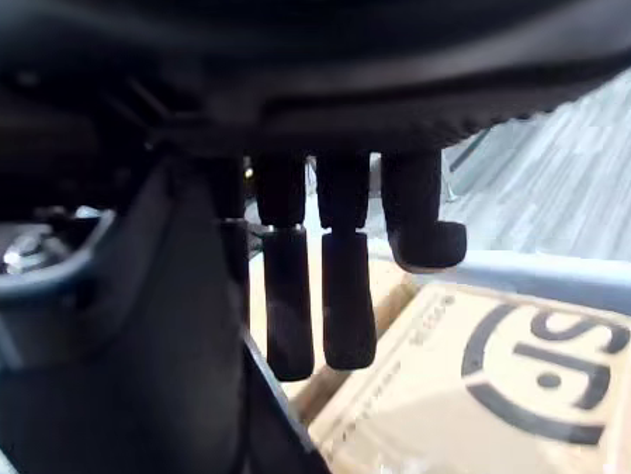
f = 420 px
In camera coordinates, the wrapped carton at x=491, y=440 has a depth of 190 mm.
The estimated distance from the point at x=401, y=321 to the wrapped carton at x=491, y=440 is 82 mm.
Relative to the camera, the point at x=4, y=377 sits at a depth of 47 mm.
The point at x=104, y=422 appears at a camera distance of 54 mm.
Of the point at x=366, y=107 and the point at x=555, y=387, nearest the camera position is the point at x=366, y=107.
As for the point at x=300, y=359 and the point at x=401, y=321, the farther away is the point at x=401, y=321.
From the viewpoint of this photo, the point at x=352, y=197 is 122 mm away.
